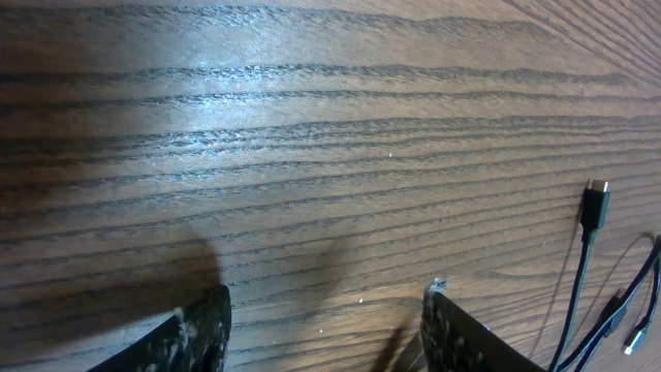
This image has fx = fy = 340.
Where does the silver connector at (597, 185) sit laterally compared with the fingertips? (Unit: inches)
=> Right by 6.6 in.
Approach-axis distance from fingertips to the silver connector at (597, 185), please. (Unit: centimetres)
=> ~11.8 cm.
